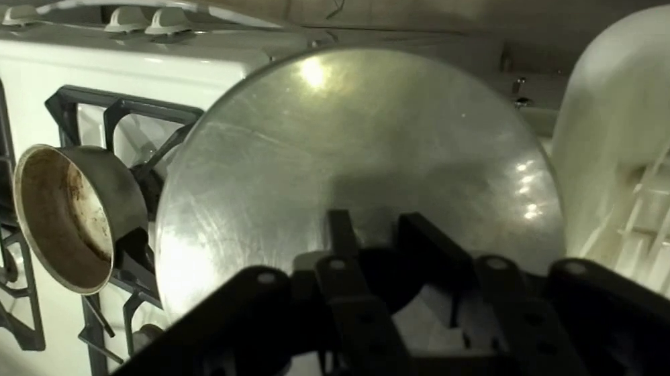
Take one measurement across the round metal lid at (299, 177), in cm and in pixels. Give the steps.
True size ≈ 13.3 cm
Endpoints: (162, 194), (540, 148)
Size in the image = √((540 - 162)² + (194 - 148)²) = 381 px
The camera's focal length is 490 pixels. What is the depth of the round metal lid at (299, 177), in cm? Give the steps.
Depth = focal length × true size / size in the image = 490 × 13.3 / 381 = 17.1 cm
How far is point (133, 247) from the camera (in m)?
0.48
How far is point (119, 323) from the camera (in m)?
0.65
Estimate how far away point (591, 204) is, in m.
0.20
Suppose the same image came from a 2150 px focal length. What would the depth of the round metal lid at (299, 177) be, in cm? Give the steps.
Depth = focal length × true size / size in the image = 2150 × 13.3 / 381 = 75.1 cm
